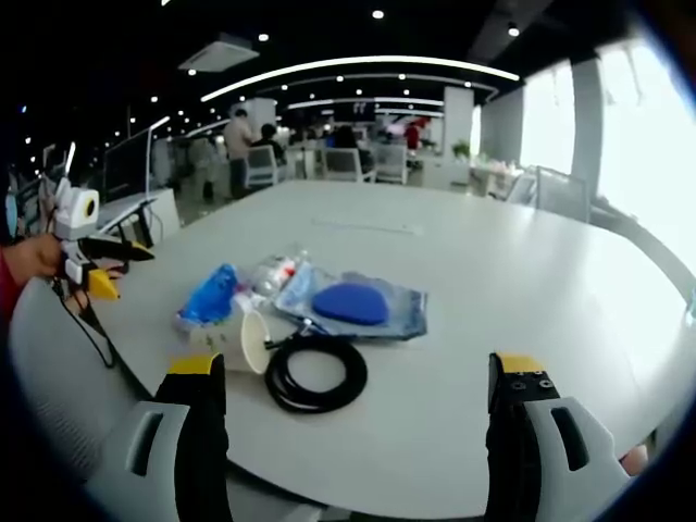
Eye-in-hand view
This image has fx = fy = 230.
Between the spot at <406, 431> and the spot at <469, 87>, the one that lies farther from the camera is the spot at <469, 87>.
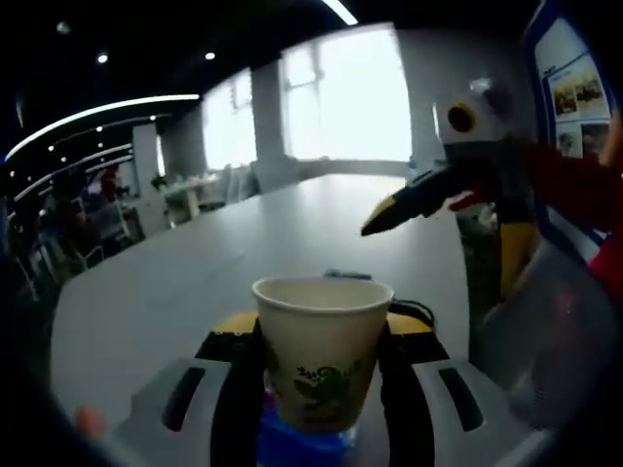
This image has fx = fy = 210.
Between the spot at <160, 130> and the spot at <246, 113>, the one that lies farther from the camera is the spot at <160, 130>.
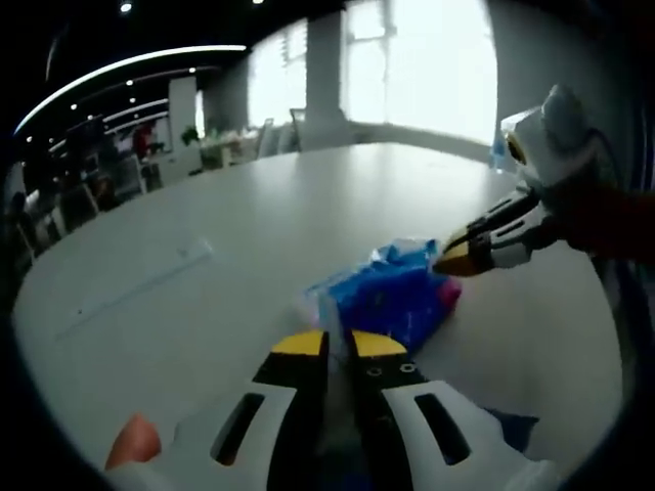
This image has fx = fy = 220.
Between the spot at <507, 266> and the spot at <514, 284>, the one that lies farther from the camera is the spot at <514, 284>.
